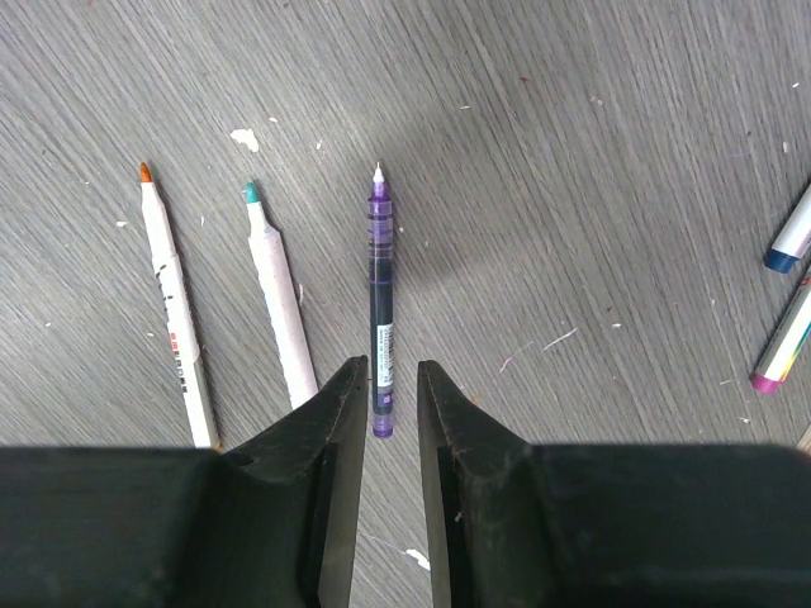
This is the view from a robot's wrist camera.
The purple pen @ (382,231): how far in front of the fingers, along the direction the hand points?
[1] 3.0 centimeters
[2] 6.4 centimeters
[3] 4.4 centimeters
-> 2
